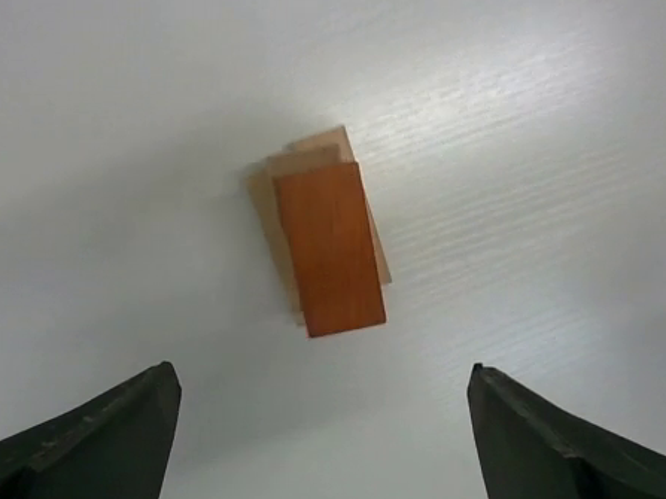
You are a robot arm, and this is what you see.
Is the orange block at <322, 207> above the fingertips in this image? yes
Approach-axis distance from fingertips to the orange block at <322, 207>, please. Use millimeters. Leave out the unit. 83
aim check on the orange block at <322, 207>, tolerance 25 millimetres yes
